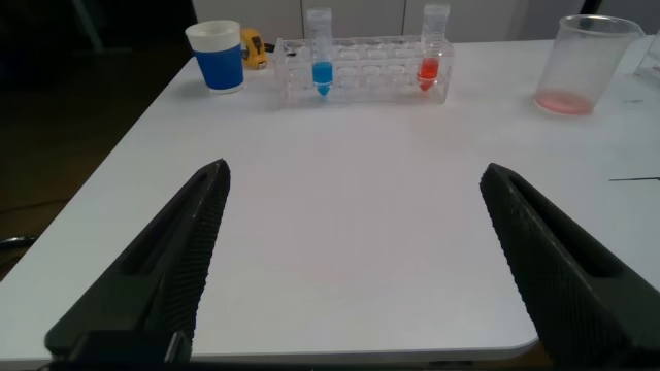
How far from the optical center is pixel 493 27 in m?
1.078

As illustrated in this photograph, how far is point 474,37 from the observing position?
1134mm

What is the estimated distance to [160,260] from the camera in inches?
2.93

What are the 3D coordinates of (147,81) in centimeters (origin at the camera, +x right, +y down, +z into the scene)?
(-129.0, -75.2, 242.6)

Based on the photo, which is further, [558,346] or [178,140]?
[178,140]

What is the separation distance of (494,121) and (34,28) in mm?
3510

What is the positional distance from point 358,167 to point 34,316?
0.981 feet

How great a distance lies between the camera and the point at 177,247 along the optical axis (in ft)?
0.256

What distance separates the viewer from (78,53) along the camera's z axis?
2.932m

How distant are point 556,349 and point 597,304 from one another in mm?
19

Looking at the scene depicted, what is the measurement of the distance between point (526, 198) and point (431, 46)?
392 mm

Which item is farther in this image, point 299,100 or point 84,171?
point 84,171

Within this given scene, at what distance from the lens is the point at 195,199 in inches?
3.64

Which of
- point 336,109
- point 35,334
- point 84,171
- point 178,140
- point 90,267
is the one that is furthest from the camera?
point 84,171

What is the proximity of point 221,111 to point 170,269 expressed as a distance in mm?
433

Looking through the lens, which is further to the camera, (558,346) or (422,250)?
(422,250)

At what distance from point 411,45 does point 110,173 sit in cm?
41.7

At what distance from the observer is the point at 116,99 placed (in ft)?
7.316

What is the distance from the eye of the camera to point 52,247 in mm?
292

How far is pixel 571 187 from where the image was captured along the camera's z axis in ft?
1.063

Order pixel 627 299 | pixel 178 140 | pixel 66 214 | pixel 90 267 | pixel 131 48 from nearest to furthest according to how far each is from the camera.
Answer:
pixel 627 299 → pixel 90 267 → pixel 66 214 → pixel 178 140 → pixel 131 48

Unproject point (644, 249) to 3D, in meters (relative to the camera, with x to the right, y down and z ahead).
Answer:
(0.257, 0.053, 0.266)

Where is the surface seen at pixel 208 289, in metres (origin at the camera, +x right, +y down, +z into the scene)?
(-0.088, 0.080, 0.253)
